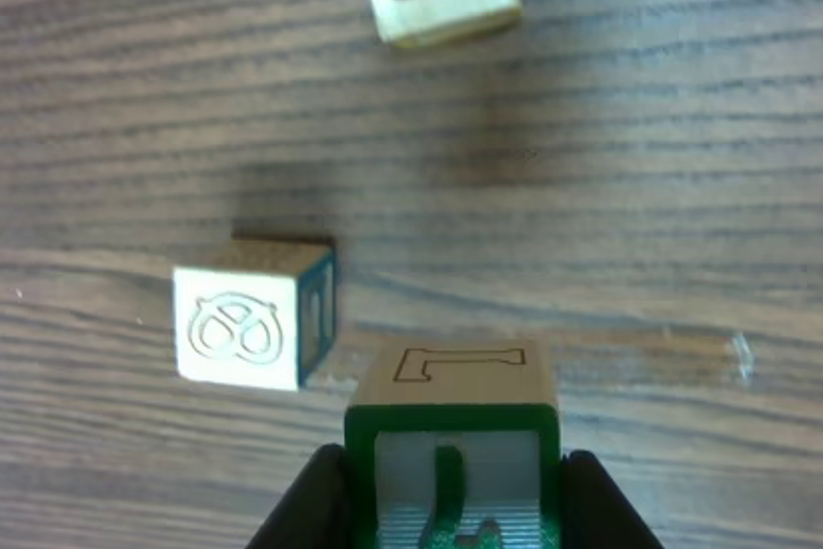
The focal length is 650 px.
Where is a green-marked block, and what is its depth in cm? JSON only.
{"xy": [453, 449], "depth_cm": 8.3}
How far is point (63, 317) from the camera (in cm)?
19.2
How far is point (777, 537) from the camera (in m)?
0.188
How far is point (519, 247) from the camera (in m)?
0.174
